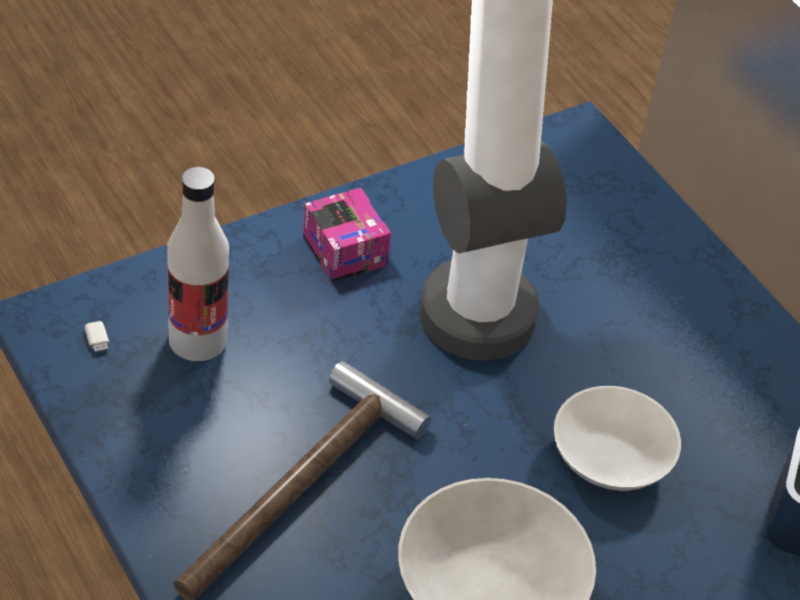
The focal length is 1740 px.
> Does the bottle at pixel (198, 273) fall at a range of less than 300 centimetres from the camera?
Yes
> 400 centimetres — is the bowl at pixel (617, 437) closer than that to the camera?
Yes
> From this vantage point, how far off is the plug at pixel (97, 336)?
Approx. 178 centimetres
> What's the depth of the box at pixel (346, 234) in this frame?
Approx. 185 centimetres
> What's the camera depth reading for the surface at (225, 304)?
Approx. 175 centimetres
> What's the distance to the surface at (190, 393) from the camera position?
Approx. 176 centimetres
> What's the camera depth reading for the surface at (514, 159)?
Approx. 166 centimetres
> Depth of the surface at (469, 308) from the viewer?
Approx. 180 centimetres
